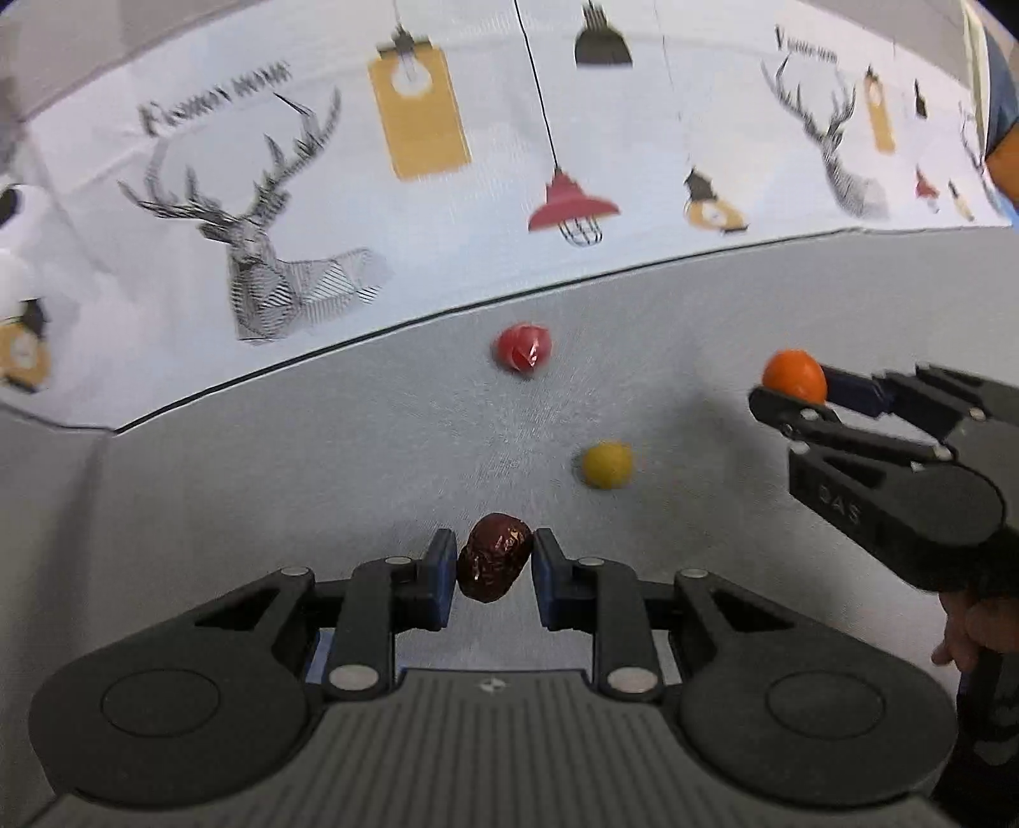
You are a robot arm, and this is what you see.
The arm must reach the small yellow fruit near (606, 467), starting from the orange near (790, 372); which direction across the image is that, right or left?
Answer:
Left
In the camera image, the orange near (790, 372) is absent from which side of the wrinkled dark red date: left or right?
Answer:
Left
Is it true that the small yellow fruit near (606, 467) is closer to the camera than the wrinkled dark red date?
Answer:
No
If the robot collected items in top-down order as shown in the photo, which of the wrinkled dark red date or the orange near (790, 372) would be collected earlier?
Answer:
The orange
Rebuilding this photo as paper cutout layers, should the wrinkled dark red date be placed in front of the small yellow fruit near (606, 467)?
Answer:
Yes
